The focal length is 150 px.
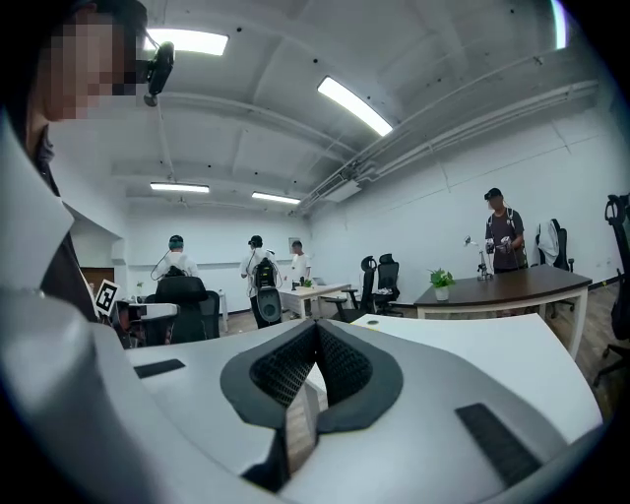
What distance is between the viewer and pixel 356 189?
3.409 meters

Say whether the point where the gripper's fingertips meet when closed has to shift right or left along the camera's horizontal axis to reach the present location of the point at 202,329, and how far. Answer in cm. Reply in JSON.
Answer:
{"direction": "left", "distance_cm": 73.4}

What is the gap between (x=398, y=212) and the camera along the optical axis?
2859 millimetres

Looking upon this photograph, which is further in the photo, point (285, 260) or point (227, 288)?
point (285, 260)

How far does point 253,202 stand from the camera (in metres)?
4.206

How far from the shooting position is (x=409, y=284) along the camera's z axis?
2.687 m

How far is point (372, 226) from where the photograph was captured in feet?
11.144

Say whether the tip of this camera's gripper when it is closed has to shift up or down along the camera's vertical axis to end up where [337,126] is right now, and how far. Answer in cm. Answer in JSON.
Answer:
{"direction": "up", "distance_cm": 236.3}

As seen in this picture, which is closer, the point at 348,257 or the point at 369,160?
the point at 369,160

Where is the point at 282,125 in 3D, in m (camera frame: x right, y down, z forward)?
(-0.595, -2.144, 2.157)

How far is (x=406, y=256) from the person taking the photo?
2.756 meters

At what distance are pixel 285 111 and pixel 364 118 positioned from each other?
1.373 m

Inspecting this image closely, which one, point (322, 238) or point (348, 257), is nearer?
point (348, 257)

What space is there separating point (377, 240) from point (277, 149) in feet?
9.727

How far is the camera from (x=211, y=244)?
365.9cm

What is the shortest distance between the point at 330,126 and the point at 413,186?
199.9 cm

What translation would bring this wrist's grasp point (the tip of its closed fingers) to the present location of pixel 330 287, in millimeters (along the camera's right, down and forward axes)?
(237, 596, 2250)

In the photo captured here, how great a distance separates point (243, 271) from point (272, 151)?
2450mm

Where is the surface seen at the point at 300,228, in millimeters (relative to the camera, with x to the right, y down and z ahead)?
(-555, -688, 5370)

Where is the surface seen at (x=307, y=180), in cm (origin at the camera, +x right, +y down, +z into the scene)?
(-23.1, -184.9, 390.2)

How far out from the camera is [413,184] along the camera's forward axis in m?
2.529

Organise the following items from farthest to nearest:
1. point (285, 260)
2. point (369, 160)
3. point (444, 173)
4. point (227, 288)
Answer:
point (285, 260), point (227, 288), point (369, 160), point (444, 173)

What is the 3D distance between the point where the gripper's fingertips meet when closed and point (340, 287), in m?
2.341

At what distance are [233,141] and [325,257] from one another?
12.907 feet

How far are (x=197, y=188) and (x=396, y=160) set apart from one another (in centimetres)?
386.4

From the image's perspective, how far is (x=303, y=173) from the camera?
3601mm

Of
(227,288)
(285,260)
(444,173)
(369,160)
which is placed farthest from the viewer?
(285,260)
